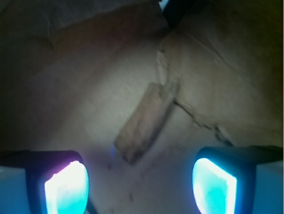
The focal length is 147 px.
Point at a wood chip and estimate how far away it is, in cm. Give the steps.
Location: (148, 121)
Opposite edges: (123, 158), (171, 81)
Apparent size = sqrt((171 - 123)^2 + (158 - 81)^2) = 91 px
True size ≈ 6.3 cm
Distance from the camera = focal length * true size / apparent size = 147 * 6.3 / 91 = 10.2 cm
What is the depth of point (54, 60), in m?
0.100
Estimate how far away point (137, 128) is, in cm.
9.7
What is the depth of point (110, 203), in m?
0.105
